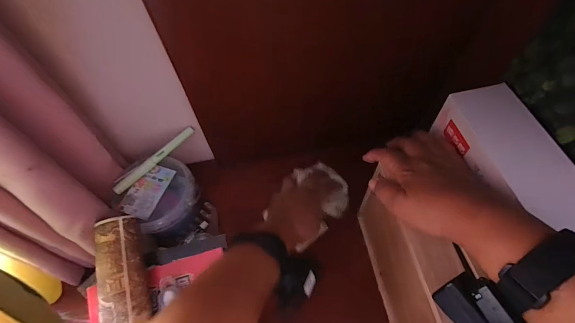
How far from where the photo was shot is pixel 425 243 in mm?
289

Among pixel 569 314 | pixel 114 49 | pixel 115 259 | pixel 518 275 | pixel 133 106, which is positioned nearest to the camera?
pixel 569 314

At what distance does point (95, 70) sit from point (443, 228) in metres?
0.438

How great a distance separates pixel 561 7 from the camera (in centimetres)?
25.6

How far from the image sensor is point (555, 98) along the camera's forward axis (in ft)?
0.910

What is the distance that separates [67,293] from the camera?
45.6 cm

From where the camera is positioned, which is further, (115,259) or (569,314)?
(115,259)

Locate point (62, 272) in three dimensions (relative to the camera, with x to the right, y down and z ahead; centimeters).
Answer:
(-31.6, 15.6, 41.8)

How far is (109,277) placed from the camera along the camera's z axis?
34.9cm

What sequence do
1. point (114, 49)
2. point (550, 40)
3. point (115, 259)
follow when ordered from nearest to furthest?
point (550, 40) < point (115, 259) < point (114, 49)

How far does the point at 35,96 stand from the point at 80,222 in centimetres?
15.3

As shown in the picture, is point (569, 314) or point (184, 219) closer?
point (569, 314)

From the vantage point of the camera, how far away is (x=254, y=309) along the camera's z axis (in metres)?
0.279

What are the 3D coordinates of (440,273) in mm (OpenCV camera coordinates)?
(142, 104, 276)

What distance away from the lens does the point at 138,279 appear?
35.0 centimetres

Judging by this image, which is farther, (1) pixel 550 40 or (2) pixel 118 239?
(2) pixel 118 239

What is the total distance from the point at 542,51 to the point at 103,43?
1.610 feet

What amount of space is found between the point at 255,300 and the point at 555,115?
1.097 ft

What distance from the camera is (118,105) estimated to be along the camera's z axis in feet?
1.417

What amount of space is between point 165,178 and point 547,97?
46.3 cm

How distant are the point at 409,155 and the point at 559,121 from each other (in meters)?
0.135

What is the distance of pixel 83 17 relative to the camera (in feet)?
1.155

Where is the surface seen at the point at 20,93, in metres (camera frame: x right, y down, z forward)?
(-0.243, -0.062, 0.271)
